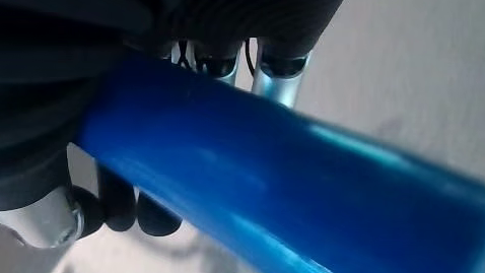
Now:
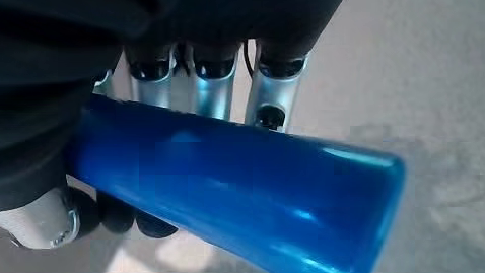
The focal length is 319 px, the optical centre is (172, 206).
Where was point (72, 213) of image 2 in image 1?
on the gripper
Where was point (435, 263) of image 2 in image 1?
hidden
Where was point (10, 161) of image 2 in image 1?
on the gripper
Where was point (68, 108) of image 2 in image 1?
on the gripper
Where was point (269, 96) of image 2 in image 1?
on the gripper
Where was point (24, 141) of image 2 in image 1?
on the gripper
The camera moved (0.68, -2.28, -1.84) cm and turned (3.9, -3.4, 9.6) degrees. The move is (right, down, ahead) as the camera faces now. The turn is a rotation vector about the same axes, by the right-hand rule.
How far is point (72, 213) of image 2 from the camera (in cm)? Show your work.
Same point in image 1: it moves with the camera, so can't triangulate
Estimated depth ≈ 10.1 cm
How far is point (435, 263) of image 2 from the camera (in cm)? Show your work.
Same point in image 1: hidden, so can't triangulate
Estimated depth ≈ 33.5 cm
